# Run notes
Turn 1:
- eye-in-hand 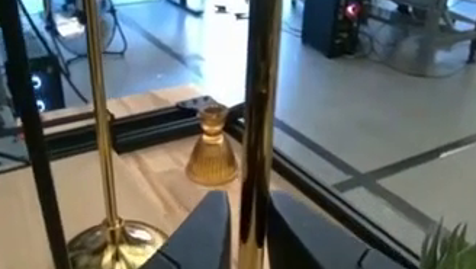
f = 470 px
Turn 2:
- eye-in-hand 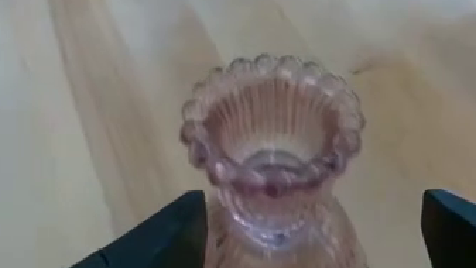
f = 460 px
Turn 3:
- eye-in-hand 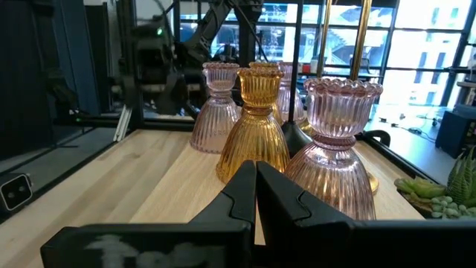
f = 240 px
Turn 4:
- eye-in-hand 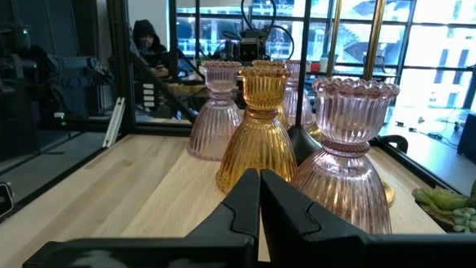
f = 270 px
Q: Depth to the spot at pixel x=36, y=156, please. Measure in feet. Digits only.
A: 8
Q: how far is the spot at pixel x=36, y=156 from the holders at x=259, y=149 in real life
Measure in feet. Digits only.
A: 10
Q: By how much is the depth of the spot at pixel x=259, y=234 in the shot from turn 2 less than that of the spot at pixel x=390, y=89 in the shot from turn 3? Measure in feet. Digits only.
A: 14
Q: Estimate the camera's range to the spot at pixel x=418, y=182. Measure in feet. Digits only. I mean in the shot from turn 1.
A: 7
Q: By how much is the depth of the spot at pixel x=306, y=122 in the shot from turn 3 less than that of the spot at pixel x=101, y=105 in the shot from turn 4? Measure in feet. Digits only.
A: 12
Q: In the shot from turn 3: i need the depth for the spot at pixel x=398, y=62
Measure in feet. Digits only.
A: 14
